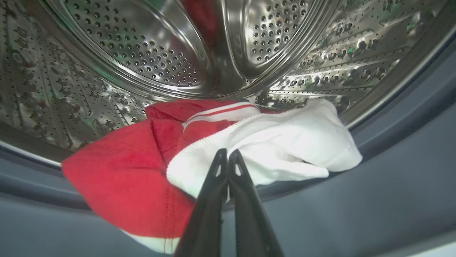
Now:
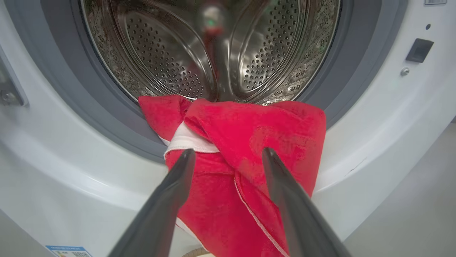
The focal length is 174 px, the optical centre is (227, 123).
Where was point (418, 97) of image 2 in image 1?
out of view
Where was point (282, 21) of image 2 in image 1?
out of view
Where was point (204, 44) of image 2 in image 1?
[183, 5]
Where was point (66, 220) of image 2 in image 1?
out of view
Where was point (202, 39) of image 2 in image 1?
out of view
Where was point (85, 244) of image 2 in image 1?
out of view
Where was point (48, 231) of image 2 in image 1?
out of view
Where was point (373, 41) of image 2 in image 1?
out of view
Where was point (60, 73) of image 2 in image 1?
out of view
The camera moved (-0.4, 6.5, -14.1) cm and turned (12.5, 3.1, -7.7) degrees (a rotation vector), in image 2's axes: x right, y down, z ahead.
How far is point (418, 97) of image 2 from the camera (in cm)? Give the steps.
Same point in image 1: out of view, so can't triangulate
Depth ≈ 18.4 cm
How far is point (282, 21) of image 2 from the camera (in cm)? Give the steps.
Same point in image 1: out of view, so can't triangulate
Depth ≈ 42.2 cm
